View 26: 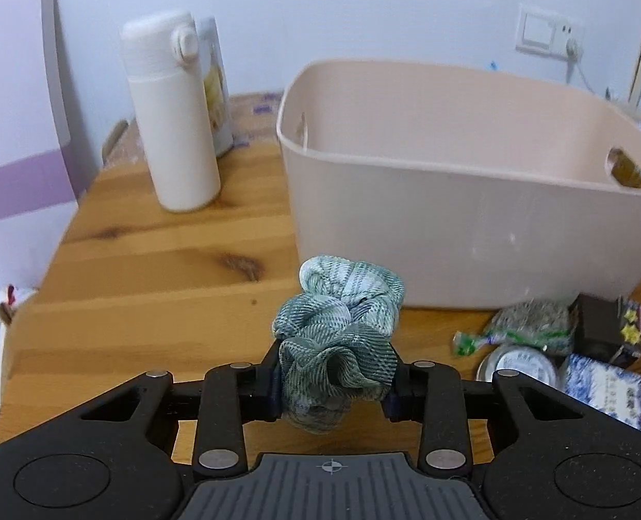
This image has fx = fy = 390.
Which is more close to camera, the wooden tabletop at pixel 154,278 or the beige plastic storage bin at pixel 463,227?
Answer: beige plastic storage bin
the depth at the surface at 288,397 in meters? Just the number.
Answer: 0.118
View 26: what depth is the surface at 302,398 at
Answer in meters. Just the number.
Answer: 0.117
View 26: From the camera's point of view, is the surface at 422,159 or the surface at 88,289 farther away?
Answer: surface at 422,159
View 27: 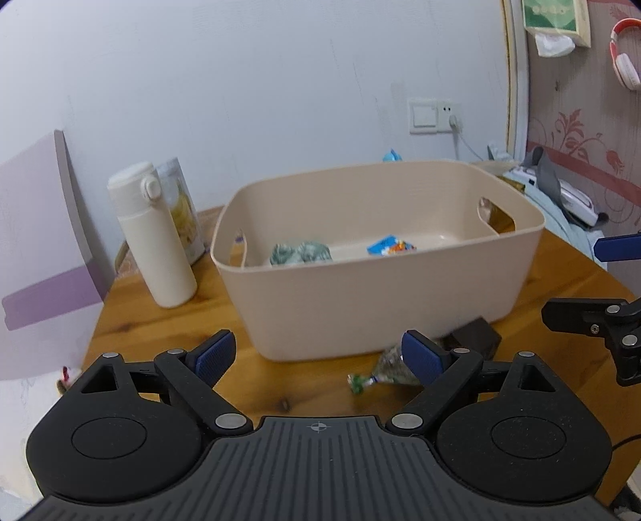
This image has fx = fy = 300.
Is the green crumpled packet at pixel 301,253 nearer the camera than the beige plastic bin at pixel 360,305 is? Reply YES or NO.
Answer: NO.
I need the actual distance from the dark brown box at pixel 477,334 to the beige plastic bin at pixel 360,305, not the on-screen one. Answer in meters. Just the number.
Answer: 0.110
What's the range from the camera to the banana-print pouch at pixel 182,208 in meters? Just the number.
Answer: 0.410
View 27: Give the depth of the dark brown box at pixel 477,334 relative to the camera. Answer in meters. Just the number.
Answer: 0.224
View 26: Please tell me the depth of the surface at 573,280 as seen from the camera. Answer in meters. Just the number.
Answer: 0.209
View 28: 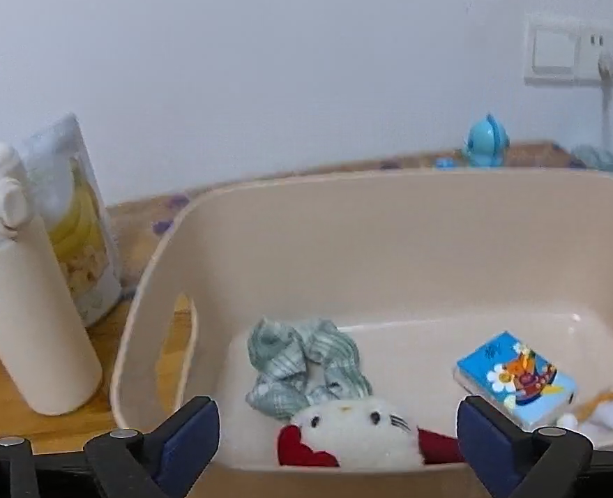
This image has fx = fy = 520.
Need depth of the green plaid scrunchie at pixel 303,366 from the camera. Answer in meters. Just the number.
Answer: 0.300
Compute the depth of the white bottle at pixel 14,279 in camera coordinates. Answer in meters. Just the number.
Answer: 0.261
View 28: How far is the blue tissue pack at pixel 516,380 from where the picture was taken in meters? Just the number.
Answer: 0.281
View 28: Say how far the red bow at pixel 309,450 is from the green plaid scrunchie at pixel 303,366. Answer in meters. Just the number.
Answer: 0.071
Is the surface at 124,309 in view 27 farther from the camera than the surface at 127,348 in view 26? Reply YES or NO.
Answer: YES.
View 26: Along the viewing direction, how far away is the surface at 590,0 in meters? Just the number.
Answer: 0.485
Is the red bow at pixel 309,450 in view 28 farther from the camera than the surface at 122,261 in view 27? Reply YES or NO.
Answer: NO.
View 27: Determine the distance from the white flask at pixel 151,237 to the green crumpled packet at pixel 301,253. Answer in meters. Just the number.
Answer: 0.178
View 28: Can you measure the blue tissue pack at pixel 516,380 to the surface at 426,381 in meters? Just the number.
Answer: 0.060
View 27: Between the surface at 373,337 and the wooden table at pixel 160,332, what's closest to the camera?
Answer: surface at 373,337
